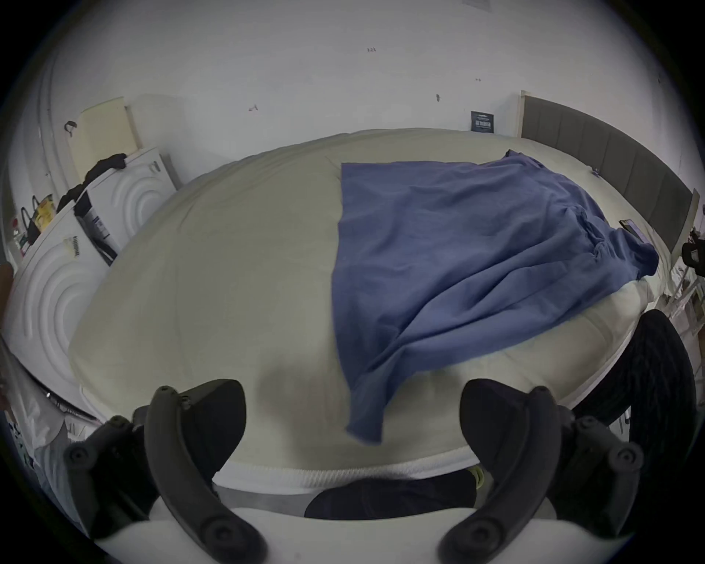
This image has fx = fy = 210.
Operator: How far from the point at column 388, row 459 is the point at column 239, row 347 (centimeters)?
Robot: 16.0 centimeters
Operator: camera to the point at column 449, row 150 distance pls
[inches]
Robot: 19.0 inches
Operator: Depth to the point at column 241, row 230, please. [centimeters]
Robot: 31.0 centimeters
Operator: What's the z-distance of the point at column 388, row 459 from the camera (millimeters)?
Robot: 111 millimeters
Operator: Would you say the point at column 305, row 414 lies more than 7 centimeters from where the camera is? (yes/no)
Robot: yes
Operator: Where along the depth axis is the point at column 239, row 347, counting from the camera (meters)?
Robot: 0.174 meters
